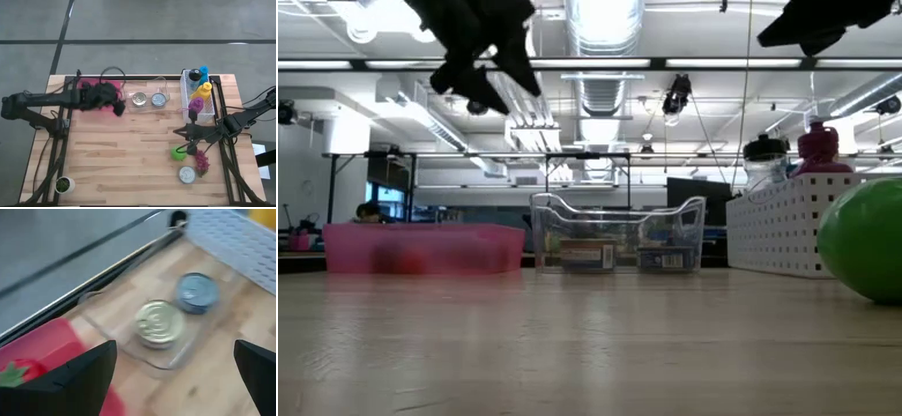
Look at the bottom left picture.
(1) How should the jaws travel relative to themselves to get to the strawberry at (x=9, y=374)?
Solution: 21.1 cm to the left, 10.4 cm down, 10.5 cm forward
